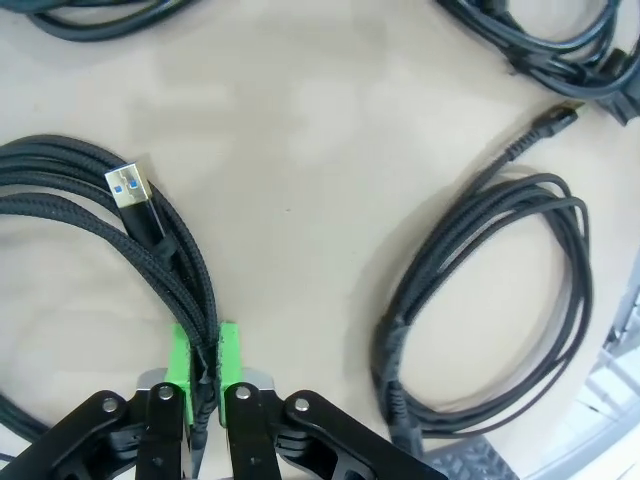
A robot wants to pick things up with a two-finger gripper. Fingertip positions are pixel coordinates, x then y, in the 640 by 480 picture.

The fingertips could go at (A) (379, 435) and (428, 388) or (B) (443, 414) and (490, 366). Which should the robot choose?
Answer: A

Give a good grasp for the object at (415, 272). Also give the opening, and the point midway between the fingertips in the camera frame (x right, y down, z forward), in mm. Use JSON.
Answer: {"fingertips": [[541, 287], [599, 250]], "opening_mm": 57, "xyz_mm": [151, 12, 180]}

